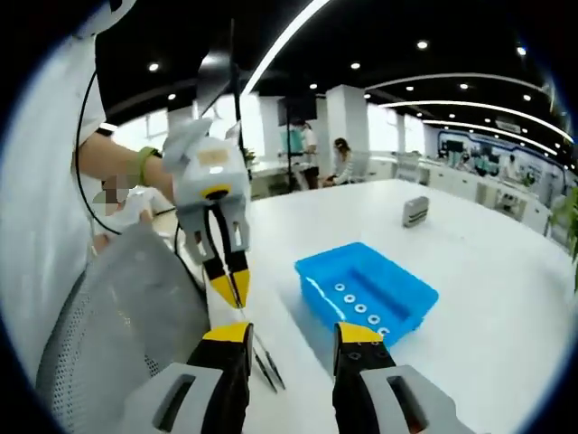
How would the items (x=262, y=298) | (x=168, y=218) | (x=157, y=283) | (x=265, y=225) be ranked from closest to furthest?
(x=157, y=283) < (x=262, y=298) < (x=265, y=225) < (x=168, y=218)

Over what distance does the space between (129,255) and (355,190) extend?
2.885 ft

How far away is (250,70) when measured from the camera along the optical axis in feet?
8.264

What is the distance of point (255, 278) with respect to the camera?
12.74 inches

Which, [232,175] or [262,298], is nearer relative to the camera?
[232,175]

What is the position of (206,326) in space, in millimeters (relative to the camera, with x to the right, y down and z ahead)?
(-126, 141, 238)

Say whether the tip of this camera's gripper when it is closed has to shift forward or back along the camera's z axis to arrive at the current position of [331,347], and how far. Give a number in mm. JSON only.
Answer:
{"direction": "forward", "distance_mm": 63}

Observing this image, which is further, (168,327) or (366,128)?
(366,128)

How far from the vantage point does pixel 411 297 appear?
20.1 centimetres

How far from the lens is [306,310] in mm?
248

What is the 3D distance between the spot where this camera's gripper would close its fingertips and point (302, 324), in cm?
11.6

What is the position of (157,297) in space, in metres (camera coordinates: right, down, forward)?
(-0.174, 0.085, 0.192)

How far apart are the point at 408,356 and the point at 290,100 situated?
2132 mm

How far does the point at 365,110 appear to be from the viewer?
3417 mm

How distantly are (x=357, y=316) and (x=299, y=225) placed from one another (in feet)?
1.071

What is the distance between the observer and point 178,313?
20.8 centimetres

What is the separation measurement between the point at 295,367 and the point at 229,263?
0.455 feet

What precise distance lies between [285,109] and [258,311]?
2047 mm

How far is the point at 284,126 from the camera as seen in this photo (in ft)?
6.421

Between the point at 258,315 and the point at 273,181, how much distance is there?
2.812m

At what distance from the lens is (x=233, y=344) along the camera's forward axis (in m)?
0.072

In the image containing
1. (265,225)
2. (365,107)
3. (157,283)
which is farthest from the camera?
(365,107)

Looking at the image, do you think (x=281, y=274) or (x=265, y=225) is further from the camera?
(x=265, y=225)

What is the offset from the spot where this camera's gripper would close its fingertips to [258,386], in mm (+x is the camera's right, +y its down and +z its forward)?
(-38, 97, 22)

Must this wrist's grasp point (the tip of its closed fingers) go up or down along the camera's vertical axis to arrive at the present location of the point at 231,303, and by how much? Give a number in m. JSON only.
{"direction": "down", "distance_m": 0.021}

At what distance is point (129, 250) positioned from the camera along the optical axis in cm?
18.8

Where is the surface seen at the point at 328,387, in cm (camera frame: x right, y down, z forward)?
(3.7, 15.6, 14.2)
